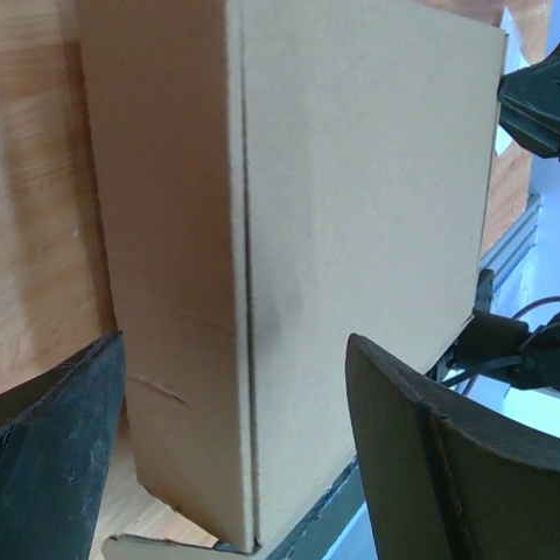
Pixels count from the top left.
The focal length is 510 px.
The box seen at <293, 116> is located 6.7 centimetres from the end effector's fingertips.
